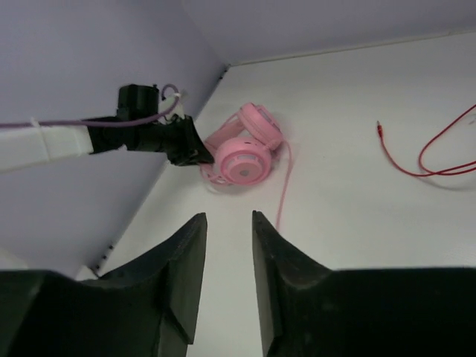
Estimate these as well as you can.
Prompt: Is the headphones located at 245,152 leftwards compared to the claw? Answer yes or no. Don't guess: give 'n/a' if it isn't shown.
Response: No.

